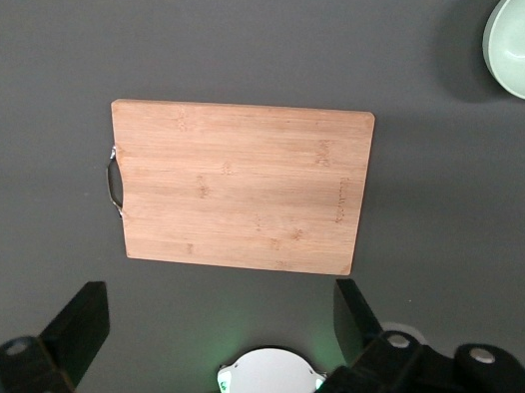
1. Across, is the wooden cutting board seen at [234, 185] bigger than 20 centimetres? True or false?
True.
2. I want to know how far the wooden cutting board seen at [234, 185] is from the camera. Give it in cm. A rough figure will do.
52 centimetres.
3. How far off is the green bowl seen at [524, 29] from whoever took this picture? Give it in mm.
429 millimetres.
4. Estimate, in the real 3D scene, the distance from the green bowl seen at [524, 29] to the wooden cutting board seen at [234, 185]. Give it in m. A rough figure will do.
0.38 metres.
